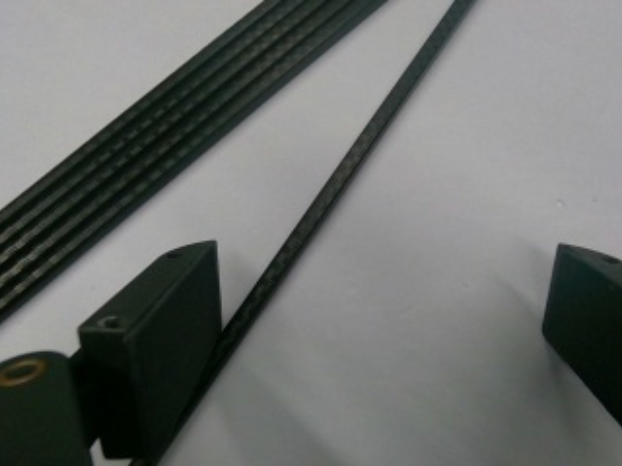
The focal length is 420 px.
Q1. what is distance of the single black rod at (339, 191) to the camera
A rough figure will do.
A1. 5 in.

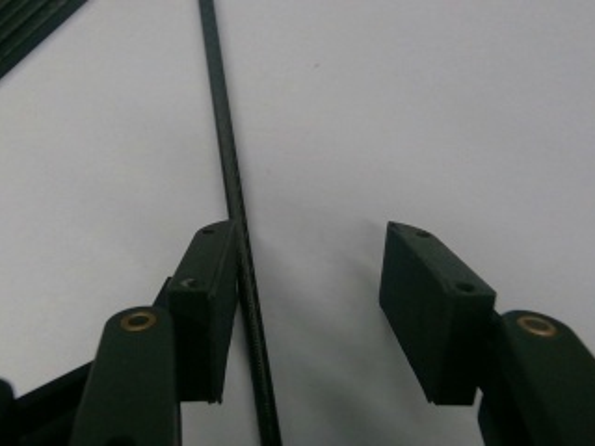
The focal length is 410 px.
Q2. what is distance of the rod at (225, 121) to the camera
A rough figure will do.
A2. 5 in.

